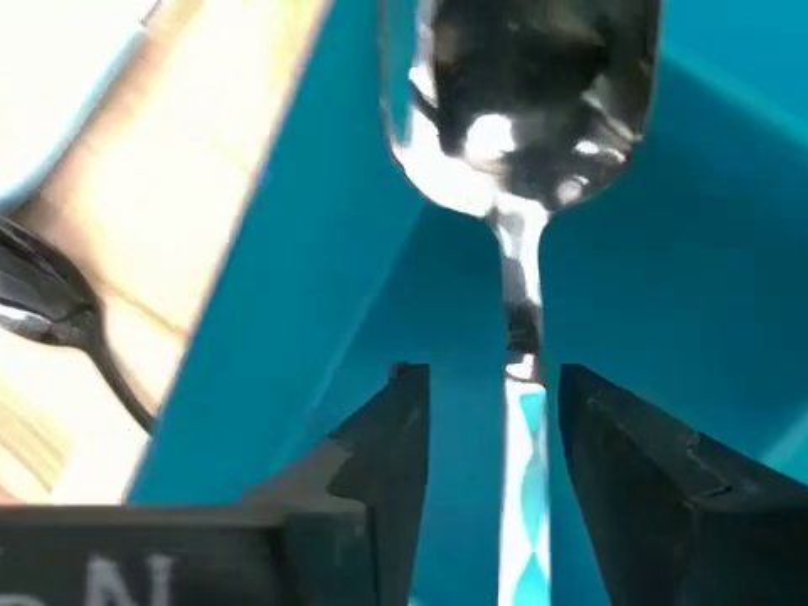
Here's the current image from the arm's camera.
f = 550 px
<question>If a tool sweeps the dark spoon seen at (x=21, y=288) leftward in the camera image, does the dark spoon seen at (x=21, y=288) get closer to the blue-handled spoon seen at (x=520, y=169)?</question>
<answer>no</answer>
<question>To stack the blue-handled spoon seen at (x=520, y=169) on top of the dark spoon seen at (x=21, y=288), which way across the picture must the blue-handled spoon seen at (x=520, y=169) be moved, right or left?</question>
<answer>left</answer>
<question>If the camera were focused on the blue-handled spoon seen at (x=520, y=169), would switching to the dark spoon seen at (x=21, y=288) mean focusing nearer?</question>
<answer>no</answer>
